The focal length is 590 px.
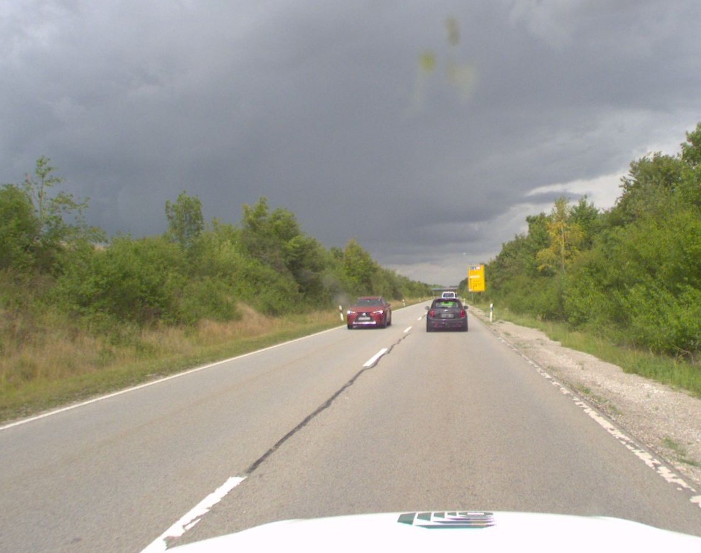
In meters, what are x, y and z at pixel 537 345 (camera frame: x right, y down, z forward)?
(5.71, 2.06, 17.04)

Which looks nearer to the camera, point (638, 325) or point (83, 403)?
point (83, 403)

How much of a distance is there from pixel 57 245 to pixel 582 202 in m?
34.2

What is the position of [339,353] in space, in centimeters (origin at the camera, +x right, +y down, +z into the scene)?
(-18, 201, 1571)

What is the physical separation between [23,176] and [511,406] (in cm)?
1815

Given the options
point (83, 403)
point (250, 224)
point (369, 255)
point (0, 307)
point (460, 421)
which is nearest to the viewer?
point (460, 421)

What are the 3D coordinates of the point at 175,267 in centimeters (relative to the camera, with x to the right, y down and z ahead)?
(-767, -37, 2812)

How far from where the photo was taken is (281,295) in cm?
3664

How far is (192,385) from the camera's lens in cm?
1067

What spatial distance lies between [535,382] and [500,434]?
3.71 meters

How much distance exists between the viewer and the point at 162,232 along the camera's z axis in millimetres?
28871

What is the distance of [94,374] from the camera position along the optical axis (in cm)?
1345

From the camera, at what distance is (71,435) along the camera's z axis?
7036 mm

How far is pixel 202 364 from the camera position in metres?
14.3

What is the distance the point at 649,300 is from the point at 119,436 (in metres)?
13.2

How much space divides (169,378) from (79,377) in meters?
3.16

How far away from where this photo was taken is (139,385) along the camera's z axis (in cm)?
1116

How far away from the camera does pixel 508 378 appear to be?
32.6ft

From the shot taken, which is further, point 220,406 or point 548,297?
point 548,297

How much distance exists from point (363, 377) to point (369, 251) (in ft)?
209

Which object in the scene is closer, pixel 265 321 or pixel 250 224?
pixel 265 321

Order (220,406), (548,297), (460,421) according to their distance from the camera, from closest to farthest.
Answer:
(460,421)
(220,406)
(548,297)

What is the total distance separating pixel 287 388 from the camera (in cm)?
983
